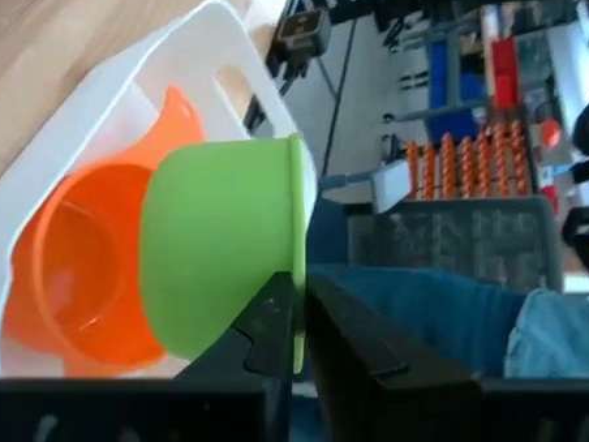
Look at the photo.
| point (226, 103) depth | 0.25m. |
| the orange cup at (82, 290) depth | 0.20m. |
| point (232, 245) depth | 0.11m. |
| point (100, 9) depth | 0.23m. |
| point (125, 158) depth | 0.16m. |
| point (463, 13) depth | 0.78m. |
